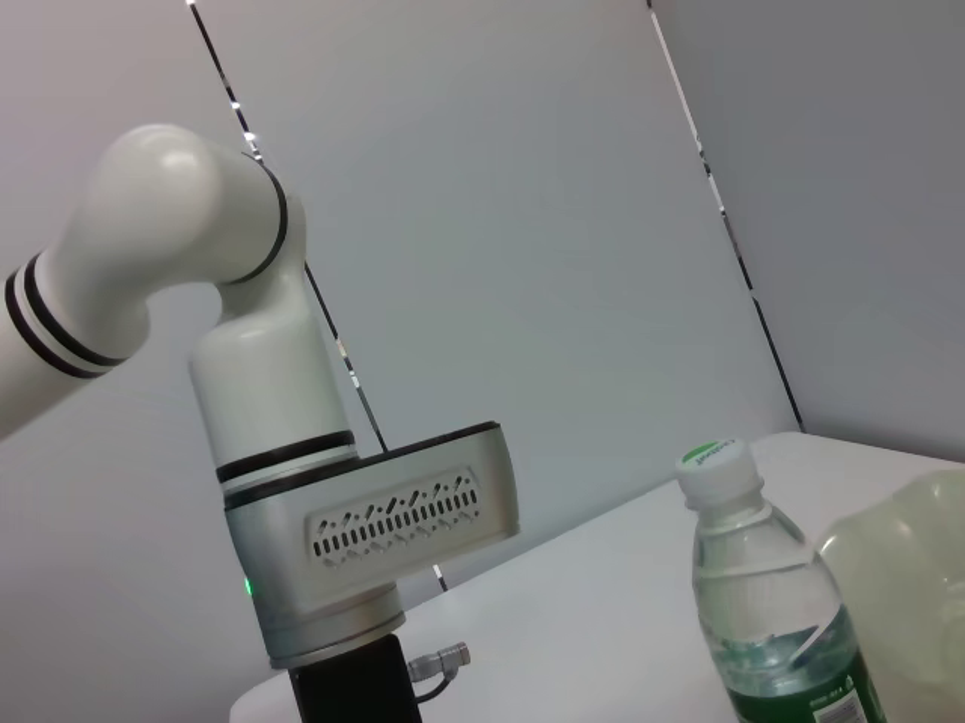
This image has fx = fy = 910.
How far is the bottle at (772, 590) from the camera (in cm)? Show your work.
Actual size ≈ 5.7 cm
Endpoints: (699, 618), (829, 570)
Size in pixels = sqrt((829 - 699)^2 + (618 - 570)^2) = 139 px
Distance = focal length * actual size / size in pixels = 910 * 5.7 / 139 = 37.3 cm
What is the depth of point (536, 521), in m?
0.912
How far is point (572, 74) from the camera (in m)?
0.887
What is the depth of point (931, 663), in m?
0.484
